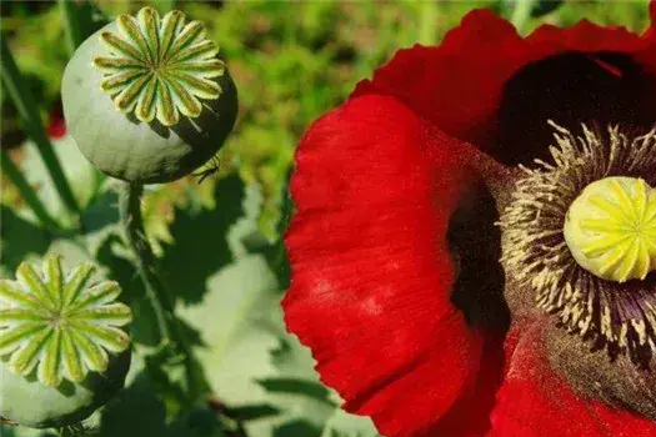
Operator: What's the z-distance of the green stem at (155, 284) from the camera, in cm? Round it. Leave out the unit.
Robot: 41
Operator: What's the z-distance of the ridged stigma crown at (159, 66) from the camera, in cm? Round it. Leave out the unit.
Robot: 34
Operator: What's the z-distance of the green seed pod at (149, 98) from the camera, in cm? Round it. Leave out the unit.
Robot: 34
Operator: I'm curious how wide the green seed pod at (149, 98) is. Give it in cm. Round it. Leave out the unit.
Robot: 3
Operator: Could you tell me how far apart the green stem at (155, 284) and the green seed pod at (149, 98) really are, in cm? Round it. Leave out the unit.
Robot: 8
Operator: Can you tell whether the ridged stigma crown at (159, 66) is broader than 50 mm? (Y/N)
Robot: N
